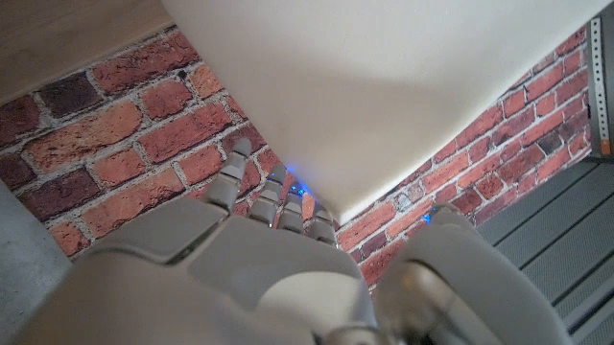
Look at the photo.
What's the 3D distance pixel [105, 145] to pixel [103, 117] (centimeters)? 4.9
What's the 3D distance pixel [244, 120] to pixel [514, 174] (centimeters)? 88.1
What's the 3D distance pixel [166, 33] to pixel [76, 54] (centimeters)? 14.4
Check whether pixel [105, 145] lies at a greater depth than pixel [76, 54]. Write 1 for yes and 0 for no. 1
Would you say pixel [103, 117] lies more than 30 cm from where the camera is? Write 1 for yes and 0 for no. 1
